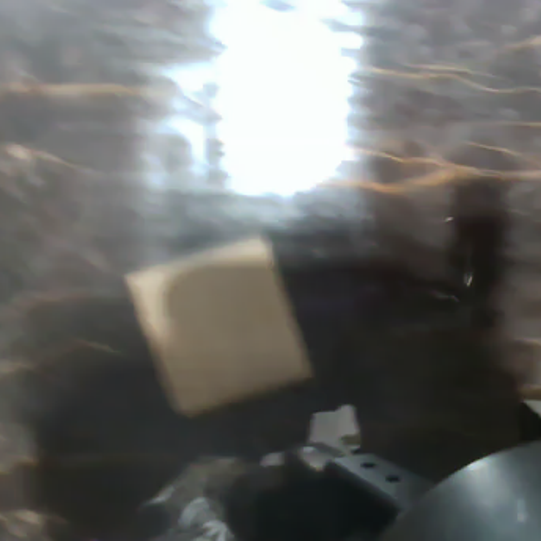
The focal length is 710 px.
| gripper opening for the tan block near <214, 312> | 5.6 cm |
